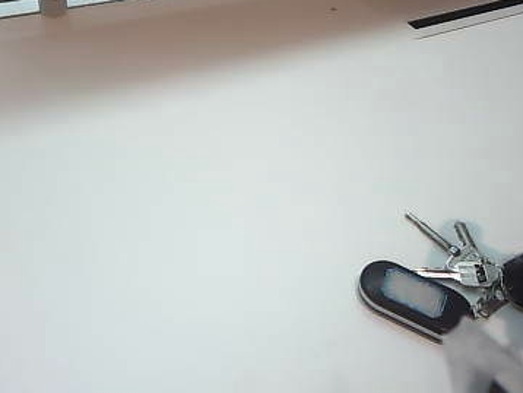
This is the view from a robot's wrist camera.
Projected onto the approach axis, the distance from the fingertips to the fob seen at (420, 303) comes to 0.227 meters.
In the left-right direction, the fob seen at (420, 303) is displaced from the claw by 0.096 meters to the right.
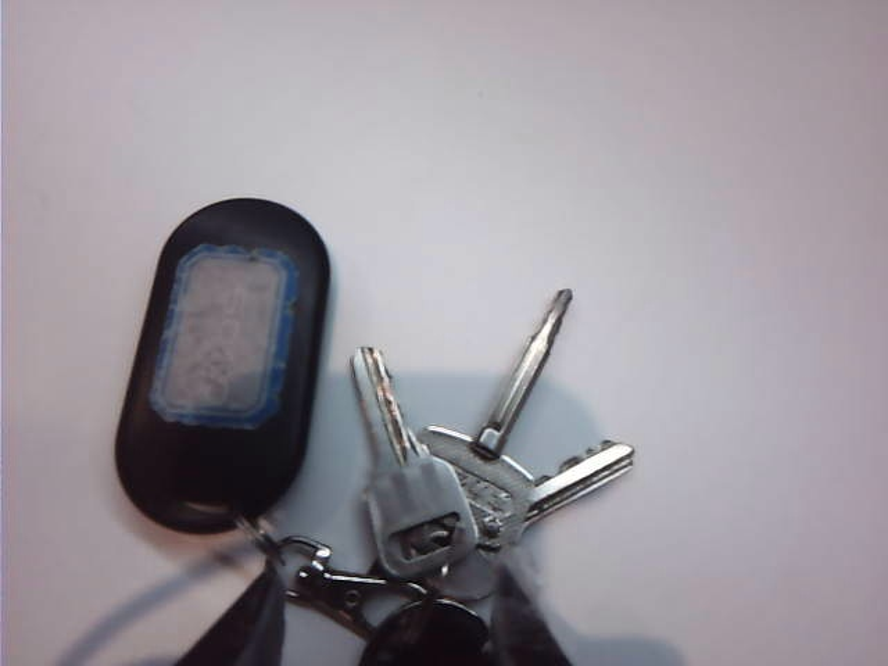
Projected onto the approach axis, the distance from the fingertips to the fob seen at (219, 394) comes to 0.033 meters.
In the left-right direction, the fob seen at (219, 394) is displaced from the claw by 0.036 meters to the left.
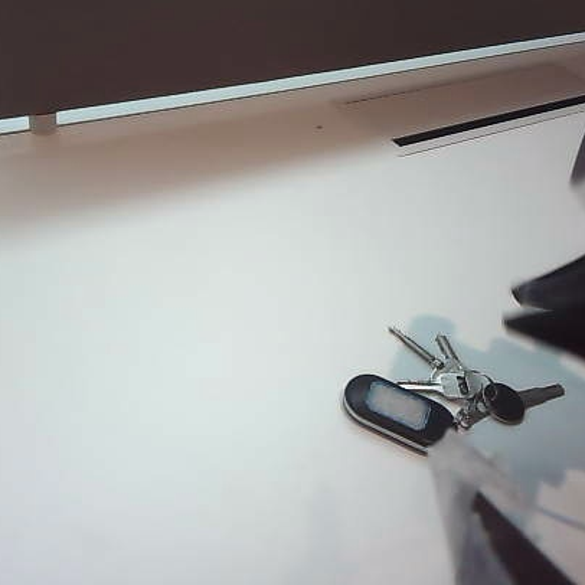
Projected onto the approach axis, the distance from the fingertips to the fob seen at (398, 412) comes to 0.228 meters.
In the left-right direction, the fob seen at (398, 412) is displaced from the claw by 0.092 meters to the right.
